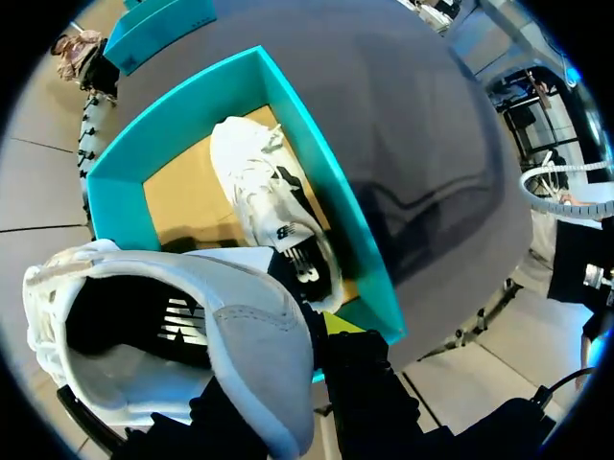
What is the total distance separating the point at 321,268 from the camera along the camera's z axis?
22.7 centimetres

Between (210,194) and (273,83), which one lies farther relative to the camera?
(210,194)

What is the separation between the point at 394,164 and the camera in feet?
1.024

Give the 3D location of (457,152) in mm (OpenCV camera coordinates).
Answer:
(324, -175, 316)

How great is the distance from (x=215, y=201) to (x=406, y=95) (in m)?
0.419

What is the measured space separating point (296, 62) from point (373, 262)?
0.386 m

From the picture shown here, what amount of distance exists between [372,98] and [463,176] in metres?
0.249

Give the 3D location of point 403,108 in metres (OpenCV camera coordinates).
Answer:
(0.191, -0.246, 0.305)

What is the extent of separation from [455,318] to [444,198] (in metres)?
0.274

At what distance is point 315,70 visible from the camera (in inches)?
11.53

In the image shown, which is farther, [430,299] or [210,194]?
[430,299]

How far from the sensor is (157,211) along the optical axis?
0.290m

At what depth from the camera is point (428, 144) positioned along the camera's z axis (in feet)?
1.025

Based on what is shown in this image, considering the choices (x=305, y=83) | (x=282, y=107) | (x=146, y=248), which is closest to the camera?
(x=282, y=107)

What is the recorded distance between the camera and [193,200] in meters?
0.294

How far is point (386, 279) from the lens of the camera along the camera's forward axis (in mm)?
177

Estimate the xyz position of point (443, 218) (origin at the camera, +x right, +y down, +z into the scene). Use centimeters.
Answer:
(26.6, -3.1, 32.3)

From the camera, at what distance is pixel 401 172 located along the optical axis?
0.313 m

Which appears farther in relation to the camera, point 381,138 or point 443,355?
point 443,355

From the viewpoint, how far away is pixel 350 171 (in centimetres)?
30.9

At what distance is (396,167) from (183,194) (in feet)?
1.199

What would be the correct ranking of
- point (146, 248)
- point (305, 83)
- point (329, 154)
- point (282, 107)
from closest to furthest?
point (329, 154) → point (282, 107) → point (146, 248) → point (305, 83)

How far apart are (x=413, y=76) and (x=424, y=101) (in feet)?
0.240
